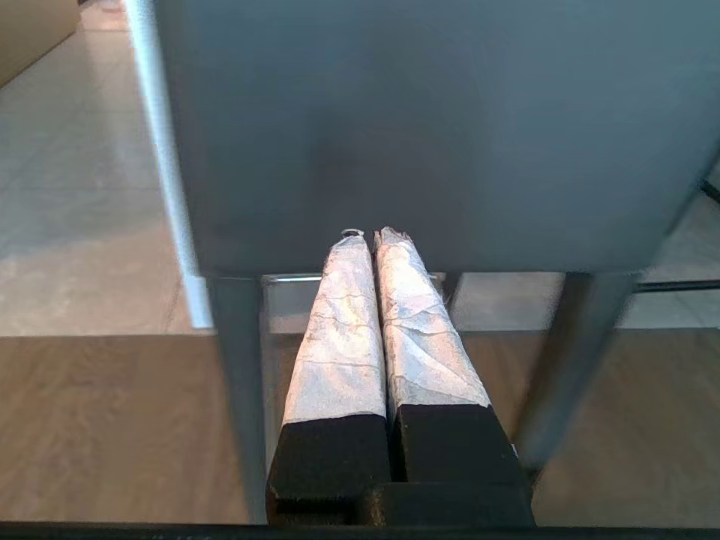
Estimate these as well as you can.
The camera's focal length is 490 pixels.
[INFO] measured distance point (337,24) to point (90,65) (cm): 249.5
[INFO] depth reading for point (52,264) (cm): 114.3
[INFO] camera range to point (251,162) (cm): 31.1
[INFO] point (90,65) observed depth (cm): 224.5
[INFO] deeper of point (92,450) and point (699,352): point (699,352)
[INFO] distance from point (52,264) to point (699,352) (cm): 149.1
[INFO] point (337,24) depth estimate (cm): 26.6
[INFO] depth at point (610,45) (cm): 29.1
